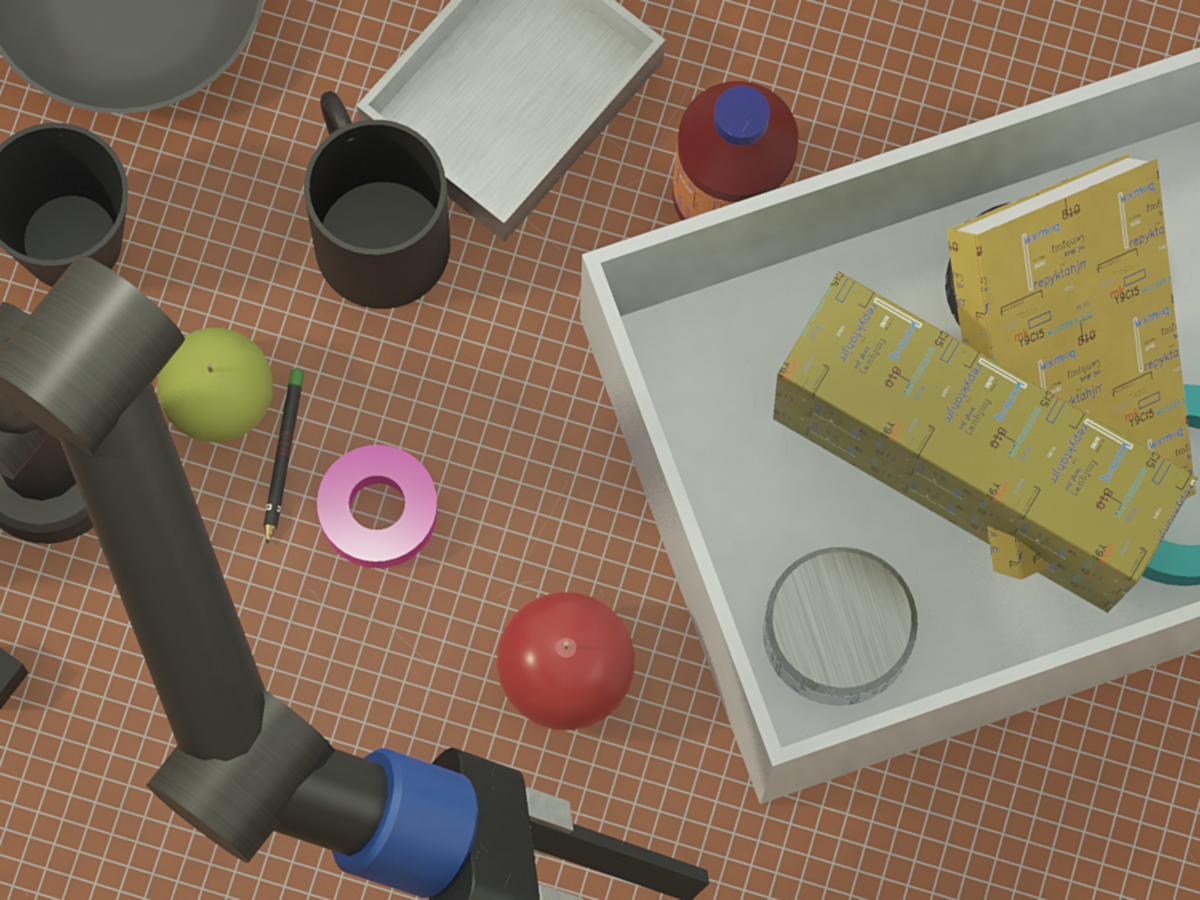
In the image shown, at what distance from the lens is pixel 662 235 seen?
2099 mm

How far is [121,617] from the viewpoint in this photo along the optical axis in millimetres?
2162

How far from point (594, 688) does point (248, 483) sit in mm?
244

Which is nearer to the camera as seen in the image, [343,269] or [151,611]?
[151,611]

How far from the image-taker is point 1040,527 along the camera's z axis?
2.004 meters

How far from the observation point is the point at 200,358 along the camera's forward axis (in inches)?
84.26

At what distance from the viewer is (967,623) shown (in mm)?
2165

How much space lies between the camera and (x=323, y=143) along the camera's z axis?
6.979 ft

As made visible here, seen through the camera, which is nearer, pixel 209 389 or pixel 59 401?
pixel 59 401

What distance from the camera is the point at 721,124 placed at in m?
2.097

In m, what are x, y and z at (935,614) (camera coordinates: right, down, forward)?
(0.189, 0.093, 2.166)

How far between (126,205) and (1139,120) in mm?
579

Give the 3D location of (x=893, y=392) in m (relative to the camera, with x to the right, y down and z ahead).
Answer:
(0.154, -0.030, 2.012)

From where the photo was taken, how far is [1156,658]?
2.141 metres

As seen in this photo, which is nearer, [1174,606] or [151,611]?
[151,611]

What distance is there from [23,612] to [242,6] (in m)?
0.376

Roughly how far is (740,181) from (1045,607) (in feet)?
0.976
